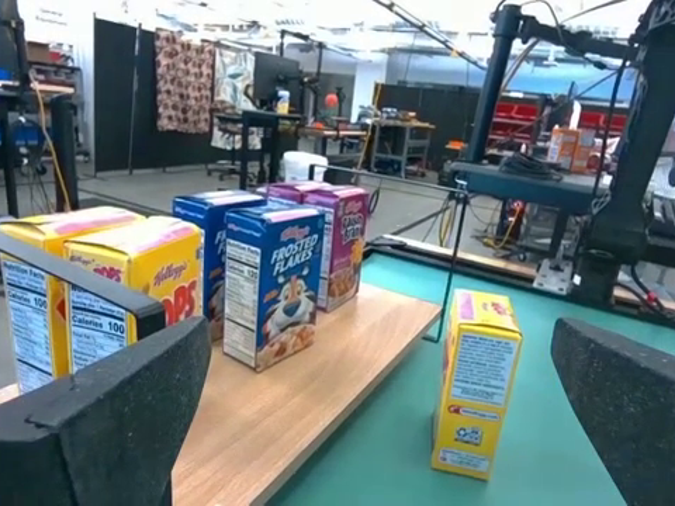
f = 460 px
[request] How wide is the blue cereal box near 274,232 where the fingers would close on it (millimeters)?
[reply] around 78 mm
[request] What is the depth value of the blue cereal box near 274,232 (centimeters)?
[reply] around 33.0 cm
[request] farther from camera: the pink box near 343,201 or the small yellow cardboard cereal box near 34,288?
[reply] the pink box
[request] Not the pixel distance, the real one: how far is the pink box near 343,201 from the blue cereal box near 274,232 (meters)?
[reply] around 0.136 m
